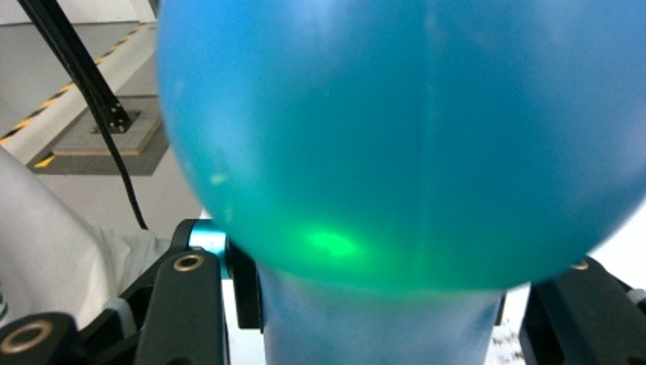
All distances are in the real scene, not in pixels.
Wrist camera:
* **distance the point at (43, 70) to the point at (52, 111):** 79.3 cm.
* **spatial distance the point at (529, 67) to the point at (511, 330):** 22.6 cm.
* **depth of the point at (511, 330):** 21.5 cm.
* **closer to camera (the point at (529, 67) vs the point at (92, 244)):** The point at (529, 67).
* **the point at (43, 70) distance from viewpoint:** 246.4 cm.
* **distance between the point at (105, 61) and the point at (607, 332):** 307.5 cm.
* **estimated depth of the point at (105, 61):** 246.3 cm.
